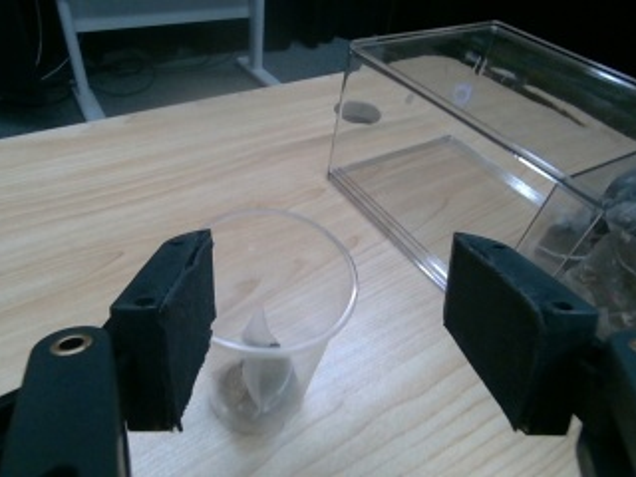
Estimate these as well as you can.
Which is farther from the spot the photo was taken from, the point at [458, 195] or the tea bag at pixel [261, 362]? The point at [458, 195].
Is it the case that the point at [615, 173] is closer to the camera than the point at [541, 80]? Yes.
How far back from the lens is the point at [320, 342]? About 14.4 centimetres.
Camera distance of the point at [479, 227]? About 25.0 centimetres.
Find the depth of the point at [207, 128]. About 39.6 centimetres.
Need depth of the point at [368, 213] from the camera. About 33.1 centimetres.
